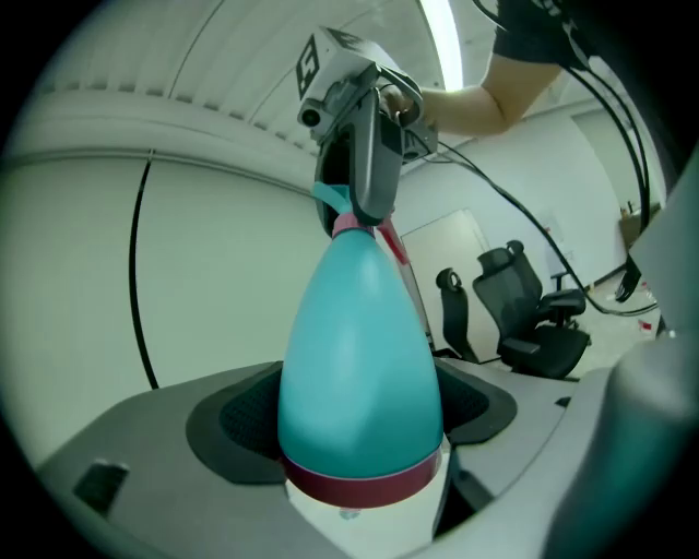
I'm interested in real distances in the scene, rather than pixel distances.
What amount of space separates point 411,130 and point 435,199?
2483 mm

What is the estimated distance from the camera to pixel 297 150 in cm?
148.3

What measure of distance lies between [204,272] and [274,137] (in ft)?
4.717

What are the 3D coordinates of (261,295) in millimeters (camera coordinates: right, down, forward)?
(-654, 111, 1087)

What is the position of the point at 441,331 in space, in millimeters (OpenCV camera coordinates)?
(1071, 626, 1815)

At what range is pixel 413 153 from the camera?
144mm

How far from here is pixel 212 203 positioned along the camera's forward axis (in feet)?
3.067

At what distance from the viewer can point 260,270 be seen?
1135 mm

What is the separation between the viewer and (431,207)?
2.123 metres

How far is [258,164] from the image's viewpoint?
1.204m

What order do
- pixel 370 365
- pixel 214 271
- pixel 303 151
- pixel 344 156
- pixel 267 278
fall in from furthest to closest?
pixel 303 151 > pixel 267 278 > pixel 214 271 > pixel 344 156 > pixel 370 365

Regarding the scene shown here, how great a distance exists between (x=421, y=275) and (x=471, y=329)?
0.887m

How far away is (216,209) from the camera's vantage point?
3.141 feet

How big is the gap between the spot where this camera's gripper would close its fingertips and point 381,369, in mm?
53

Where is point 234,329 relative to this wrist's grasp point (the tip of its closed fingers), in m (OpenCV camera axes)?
(-0.741, 0.252, 0.758)

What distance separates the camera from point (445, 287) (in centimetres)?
119.2

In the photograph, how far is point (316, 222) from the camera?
1.847 metres

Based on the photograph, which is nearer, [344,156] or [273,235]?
[344,156]

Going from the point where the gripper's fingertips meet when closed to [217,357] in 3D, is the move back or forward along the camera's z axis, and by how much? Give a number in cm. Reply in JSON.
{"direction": "forward", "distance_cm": 62.5}

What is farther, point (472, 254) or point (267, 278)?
point (472, 254)

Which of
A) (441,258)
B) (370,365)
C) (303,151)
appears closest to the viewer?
(370,365)

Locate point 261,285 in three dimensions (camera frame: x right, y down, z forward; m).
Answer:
(-0.666, 0.042, 1.109)

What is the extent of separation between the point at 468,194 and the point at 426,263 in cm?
113.9

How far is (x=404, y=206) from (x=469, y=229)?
1022 millimetres

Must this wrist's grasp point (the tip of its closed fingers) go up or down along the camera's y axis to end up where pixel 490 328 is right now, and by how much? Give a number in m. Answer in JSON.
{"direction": "down", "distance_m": 0.484}

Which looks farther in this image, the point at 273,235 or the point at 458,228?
the point at 458,228

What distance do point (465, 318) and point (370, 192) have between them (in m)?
1.211
